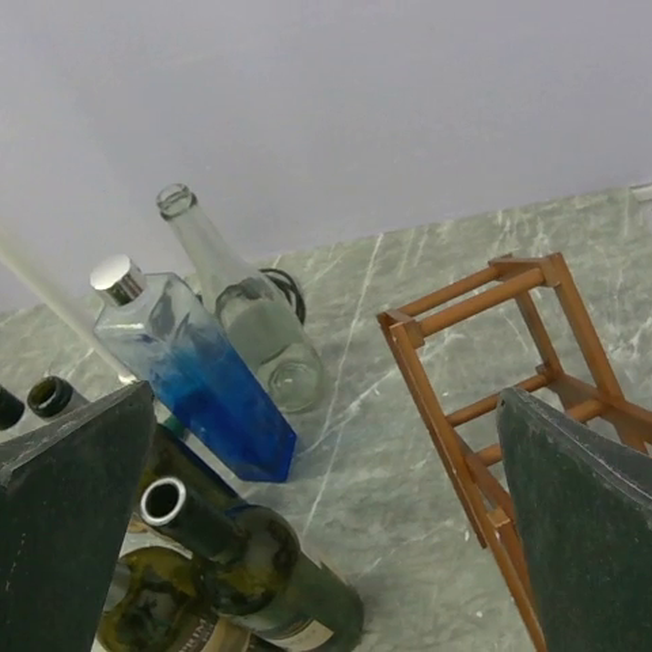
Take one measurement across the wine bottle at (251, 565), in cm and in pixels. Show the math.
Actual size ≈ 6.8 cm
Edge pixels: (212, 604), (291, 527)
Size in the image = √((291 − 212)² + (604 − 527)²) = 110 px
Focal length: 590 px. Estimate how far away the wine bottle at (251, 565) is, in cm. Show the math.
Depth = focal length × actual size / size in the image = 590 × 6.8 / 110 = 36.5 cm
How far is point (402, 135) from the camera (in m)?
0.708
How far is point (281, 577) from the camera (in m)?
0.380
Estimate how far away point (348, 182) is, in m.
0.764
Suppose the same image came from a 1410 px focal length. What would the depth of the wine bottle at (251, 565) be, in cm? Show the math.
Depth = focal length × actual size / size in the image = 1410 × 6.8 / 110 = 87.2 cm
